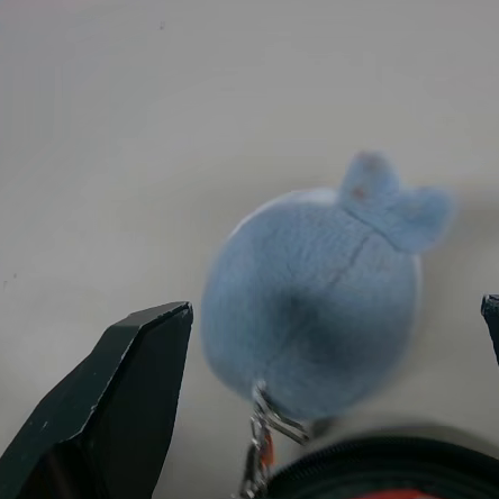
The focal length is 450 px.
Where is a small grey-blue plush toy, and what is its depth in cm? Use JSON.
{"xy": [309, 306], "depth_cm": 12.8}
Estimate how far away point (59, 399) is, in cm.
6.3
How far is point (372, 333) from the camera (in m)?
0.131
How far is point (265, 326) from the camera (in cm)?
13.0
